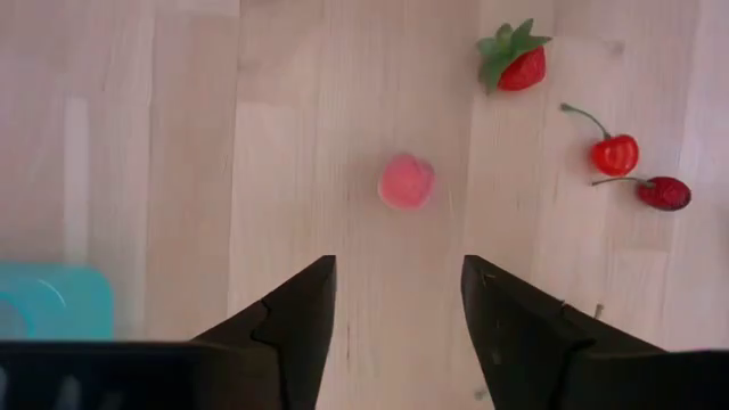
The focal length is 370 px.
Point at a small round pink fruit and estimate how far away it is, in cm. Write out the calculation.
Position in the image: (408, 177)
Opposite edges: (395, 207), (419, 159)
Size in pixels = √((419 − 395)² + (207 − 159)²) = 54 px
Real size ≈ 3.0 cm
Depth = focal length × real size ÷ size in pixels = 370 × 3.0 ÷ 54 = 20.6 cm
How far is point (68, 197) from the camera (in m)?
0.21
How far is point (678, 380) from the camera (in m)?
0.04
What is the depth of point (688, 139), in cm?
23.8
